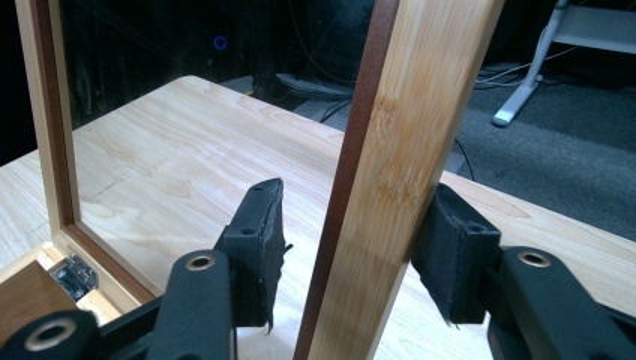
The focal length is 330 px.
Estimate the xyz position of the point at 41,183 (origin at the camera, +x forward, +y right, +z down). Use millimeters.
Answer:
(381, -325, 5)

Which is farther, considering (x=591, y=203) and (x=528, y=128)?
(x=528, y=128)

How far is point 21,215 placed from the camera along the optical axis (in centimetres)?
34.6

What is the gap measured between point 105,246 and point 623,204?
145.6 centimetres

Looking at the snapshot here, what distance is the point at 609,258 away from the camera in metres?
0.265

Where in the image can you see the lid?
(398, 180)

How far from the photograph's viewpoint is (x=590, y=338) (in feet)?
0.163

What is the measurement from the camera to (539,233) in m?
0.286

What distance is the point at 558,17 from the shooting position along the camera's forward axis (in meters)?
1.365

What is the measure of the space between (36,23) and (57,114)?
4.7 cm

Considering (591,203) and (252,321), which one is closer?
(252,321)

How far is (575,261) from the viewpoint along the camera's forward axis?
26.5 cm

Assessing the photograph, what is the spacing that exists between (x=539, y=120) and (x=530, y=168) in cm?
35.1

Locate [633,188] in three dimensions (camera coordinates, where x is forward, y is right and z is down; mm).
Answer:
(1129, 1101, 29)

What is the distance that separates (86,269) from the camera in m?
0.199

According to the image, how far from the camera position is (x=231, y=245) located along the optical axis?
72mm

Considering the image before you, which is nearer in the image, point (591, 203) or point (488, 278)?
point (488, 278)

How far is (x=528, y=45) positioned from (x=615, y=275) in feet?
6.101
